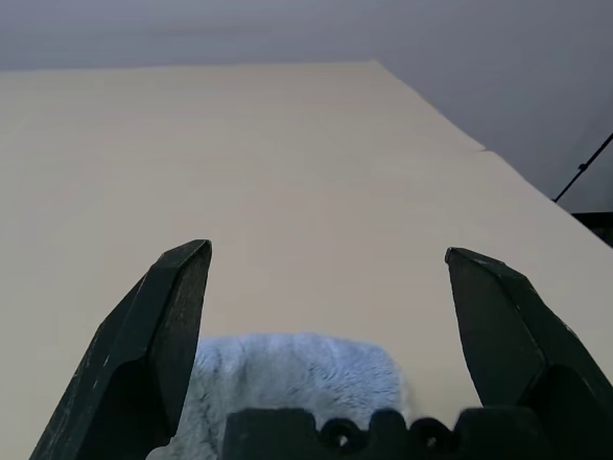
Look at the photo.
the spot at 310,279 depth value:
26.7 cm
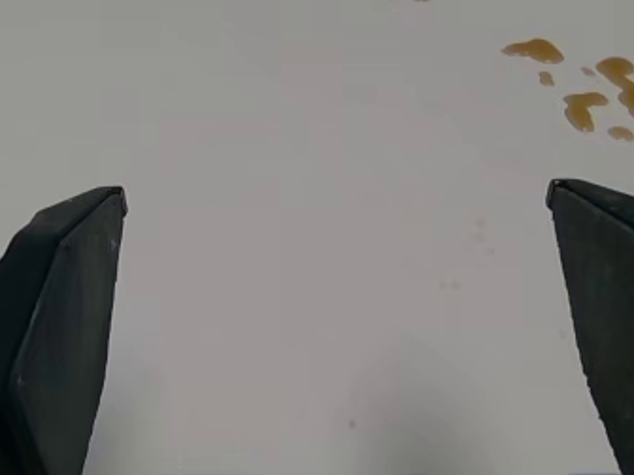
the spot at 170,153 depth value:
25.0 cm
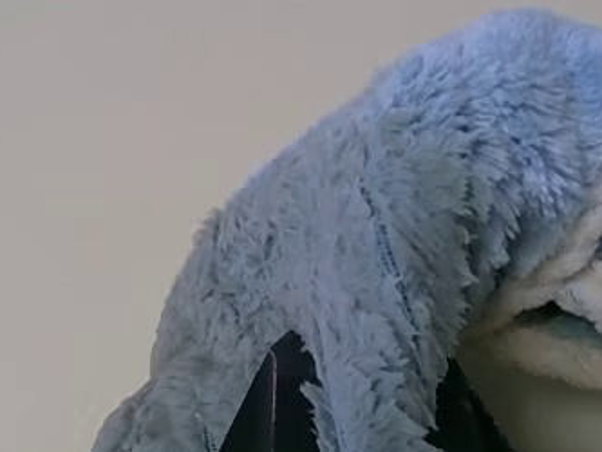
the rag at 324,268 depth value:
10.7 cm
